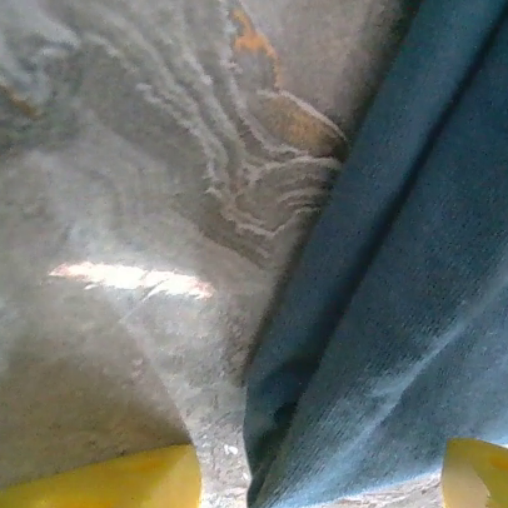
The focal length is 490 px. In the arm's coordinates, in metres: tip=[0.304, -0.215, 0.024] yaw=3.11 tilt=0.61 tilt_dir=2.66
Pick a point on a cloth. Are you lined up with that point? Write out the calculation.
Cloth: at (499, 270)
Going straight down, the gripper lands at: (319, 465)
Offset right in the image: about 0.026 m
Offset up in the image: about 0.042 m
Image right, in the arm's axes = (cos(yaw), sin(yaw)) = (cos(3.11), sin(3.11)) = (-1.000, 0.032)
Image up, in the arm's axes = (-sin(yaw), cos(yaw)) = (-0.032, -1.000)
Move = offset right * image right + offset up * image up = 0.026 * (-1.000, 0.032) + 0.042 * (-0.032, -1.000) = (-0.027, -0.041) m
New position = tip + move = (0.304, -0.215) + (-0.027, -0.041) = (0.277, -0.256) m
Length of the move = sqrt((-0.027)^2 + (-0.041)^2) = 0.049 m
Lined up (within 0.02 m)? 0.049 >= 0.02, so no
